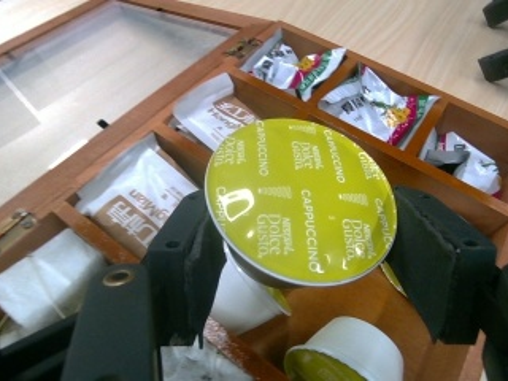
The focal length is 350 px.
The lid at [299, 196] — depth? approx. 3.5 in
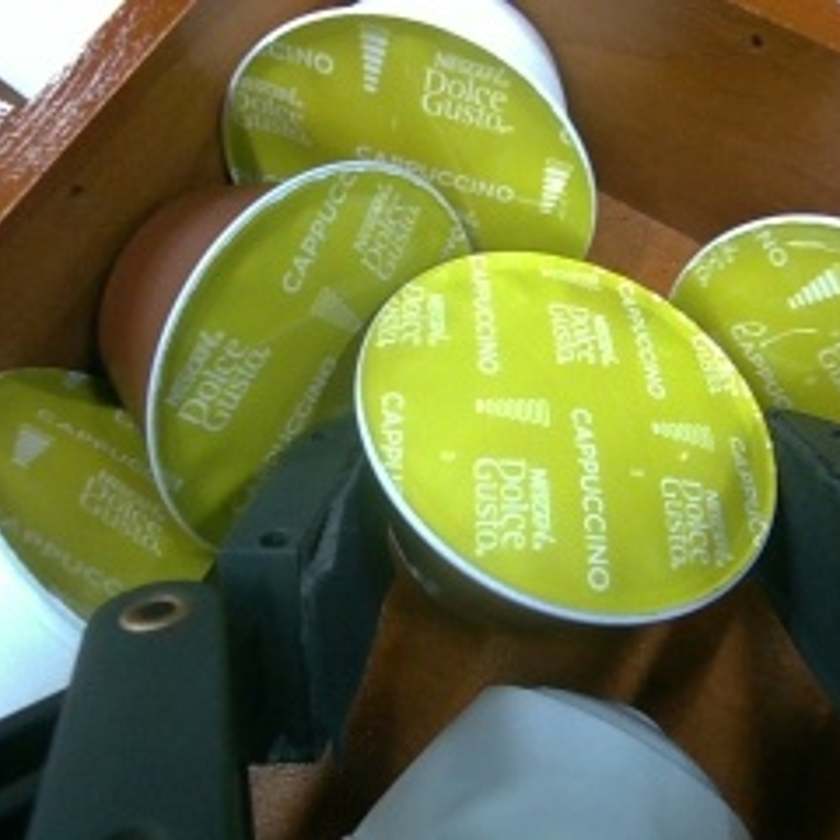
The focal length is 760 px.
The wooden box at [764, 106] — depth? approx. 4.1 in
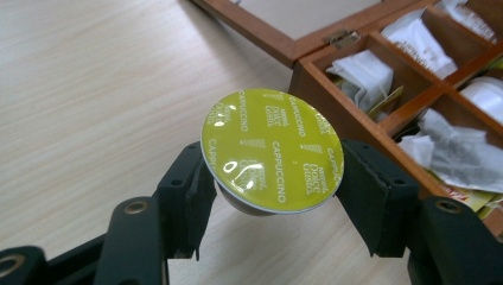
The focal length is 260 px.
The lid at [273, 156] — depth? approx. 3.4 in
